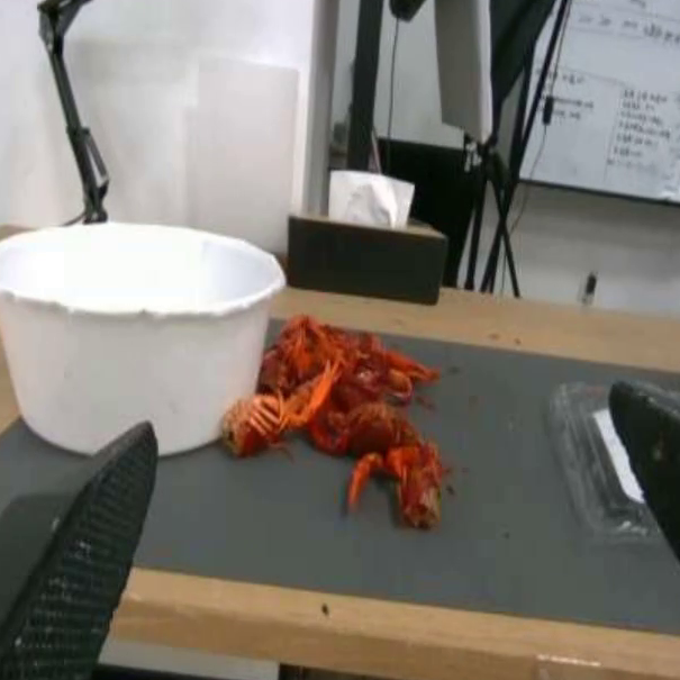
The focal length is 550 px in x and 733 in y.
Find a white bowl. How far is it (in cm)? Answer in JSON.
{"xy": [129, 325], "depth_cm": 34.1}
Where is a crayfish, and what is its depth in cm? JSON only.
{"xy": [332, 383], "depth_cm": 45.7}
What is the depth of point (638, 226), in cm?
297.4
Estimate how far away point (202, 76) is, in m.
0.811
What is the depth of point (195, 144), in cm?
83.8
